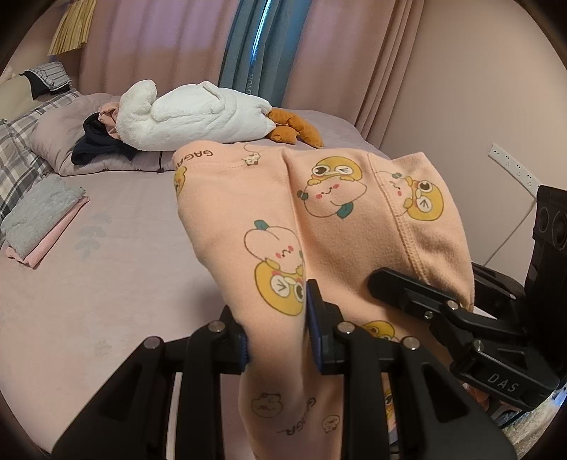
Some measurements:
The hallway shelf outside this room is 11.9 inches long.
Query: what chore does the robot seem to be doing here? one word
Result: Folding
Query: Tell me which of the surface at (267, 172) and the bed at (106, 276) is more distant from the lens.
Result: From the camera's viewpoint, the farther of the surface at (267, 172) and the bed at (106, 276) is the bed at (106, 276).
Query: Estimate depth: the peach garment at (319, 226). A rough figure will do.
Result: The distance between the lens and the peach garment at (319, 226) is 122mm.
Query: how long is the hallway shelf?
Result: The hallway shelf is 11.9 inches long.
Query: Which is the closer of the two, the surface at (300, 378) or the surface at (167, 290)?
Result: From the camera's viewpoint, the closer of the surface at (300, 378) and the surface at (167, 290) is the surface at (300, 378).
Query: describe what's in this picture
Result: A black gripper is holding up a peach cloth item with cartoon prints over a bed, with plush toys, bedding and folded cloth behind it and curtains at the back.
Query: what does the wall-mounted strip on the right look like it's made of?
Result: White plastic
